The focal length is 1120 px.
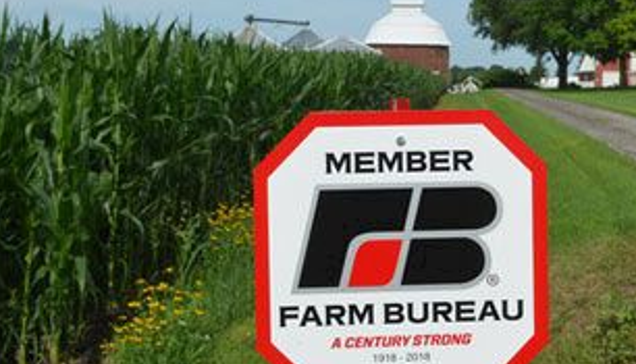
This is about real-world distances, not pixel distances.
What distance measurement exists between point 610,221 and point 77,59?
205 inches

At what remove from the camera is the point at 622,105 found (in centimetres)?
5226

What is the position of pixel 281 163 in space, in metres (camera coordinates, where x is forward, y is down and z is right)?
(2.59, -0.04, -0.08)

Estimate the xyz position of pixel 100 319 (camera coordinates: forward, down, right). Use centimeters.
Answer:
(787, 93, -145)

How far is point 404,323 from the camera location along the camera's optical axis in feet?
8.42

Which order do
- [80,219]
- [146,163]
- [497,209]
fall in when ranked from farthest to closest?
[146,163], [80,219], [497,209]

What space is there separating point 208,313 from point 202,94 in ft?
9.84

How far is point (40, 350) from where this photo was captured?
6.89 meters

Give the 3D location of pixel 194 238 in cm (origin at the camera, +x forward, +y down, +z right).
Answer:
(934, 45, -99)

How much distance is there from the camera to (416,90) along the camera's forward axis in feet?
136

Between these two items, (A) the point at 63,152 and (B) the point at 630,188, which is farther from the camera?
(B) the point at 630,188

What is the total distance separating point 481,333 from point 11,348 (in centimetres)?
480

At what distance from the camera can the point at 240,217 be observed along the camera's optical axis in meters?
10.9

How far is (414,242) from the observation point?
8.39ft

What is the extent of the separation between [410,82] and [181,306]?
3217 cm

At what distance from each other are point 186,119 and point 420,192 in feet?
22.1

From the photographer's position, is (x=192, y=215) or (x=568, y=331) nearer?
(x=568, y=331)

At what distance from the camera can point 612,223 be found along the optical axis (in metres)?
10.4

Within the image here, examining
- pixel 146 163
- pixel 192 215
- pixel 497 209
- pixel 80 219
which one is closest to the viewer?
pixel 497 209

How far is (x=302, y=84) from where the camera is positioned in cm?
1488

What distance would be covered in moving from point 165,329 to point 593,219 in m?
5.46

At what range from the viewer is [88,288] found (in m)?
7.00

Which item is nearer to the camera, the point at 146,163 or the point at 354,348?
the point at 354,348
